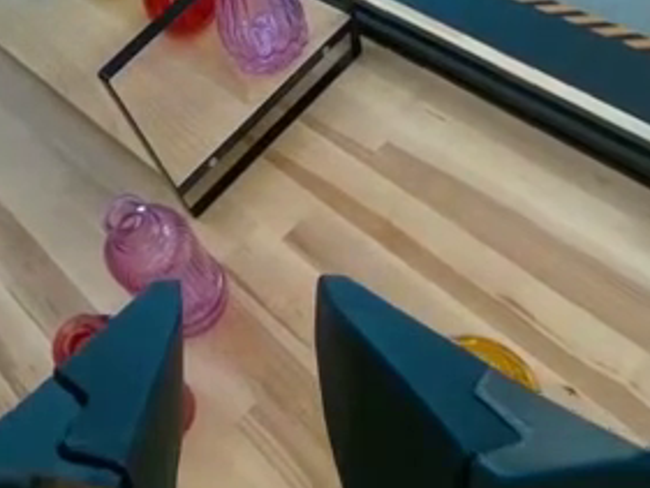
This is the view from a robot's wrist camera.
whats closer to the camera the spot at (648, 232) or the spot at (364, 318)
(A) the spot at (364, 318)
(B) the spot at (648, 232)
-> A
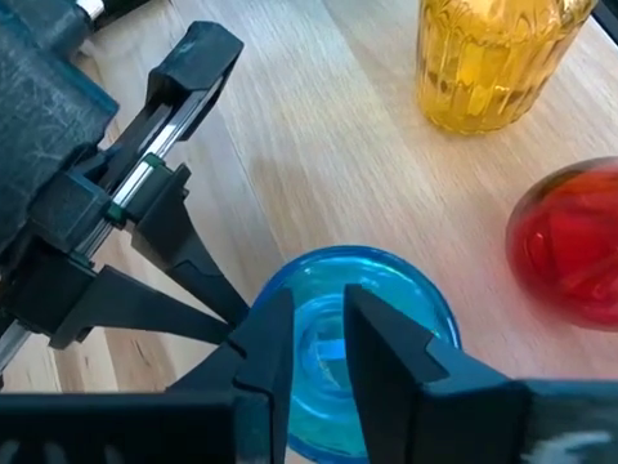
whats closer to the camera the spot at (513, 298) or the spot at (247, 154)
(A) the spot at (513, 298)
(B) the spot at (247, 154)
-> A
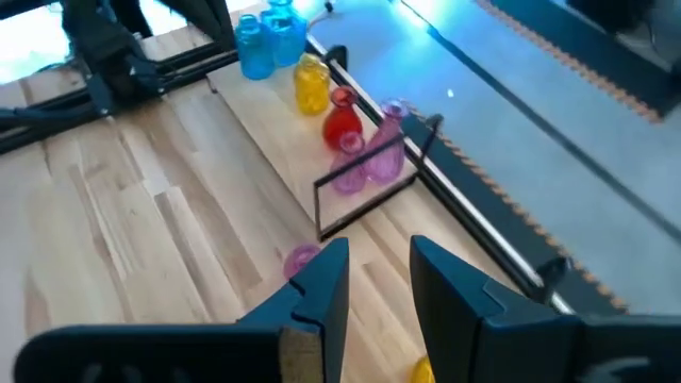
whats closer to the camera the spot at (258, 122) or the spot at (461, 112)
(A) the spot at (258, 122)
(B) the spot at (461, 112)
-> A
